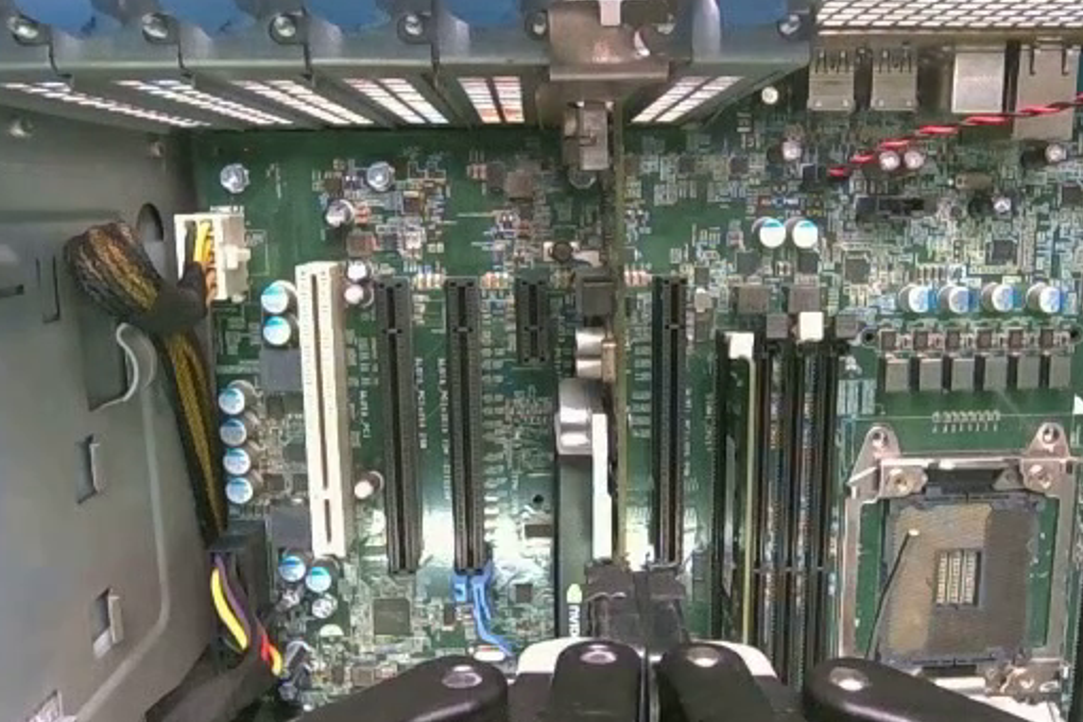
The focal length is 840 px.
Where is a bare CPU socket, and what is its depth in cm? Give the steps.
Pixel: (960, 563)
Opposite edges: (956, 664), (963, 498)
Size in pixels = √((963 - 956)² + (664 - 498)²) = 166 px
True size ≈ 5.6 cm
Distance = focal length × true size / size in pixels = 840 × 5.6 / 166 = 28.3 cm
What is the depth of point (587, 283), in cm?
19.5
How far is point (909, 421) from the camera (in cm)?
26.2
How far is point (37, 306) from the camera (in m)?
0.174
